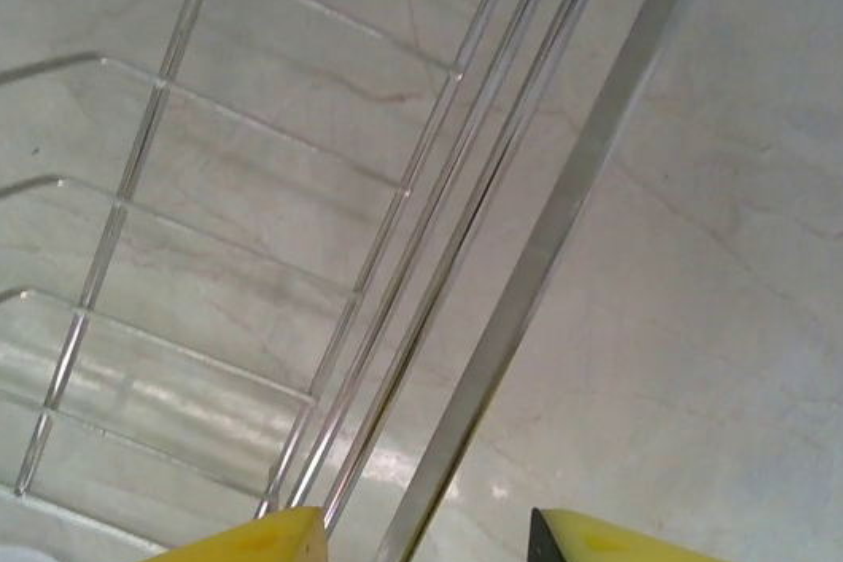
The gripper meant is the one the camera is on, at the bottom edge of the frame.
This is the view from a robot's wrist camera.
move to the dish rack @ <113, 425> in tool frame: 0.10 m to the left, 0.05 m down, 0.09 m forward
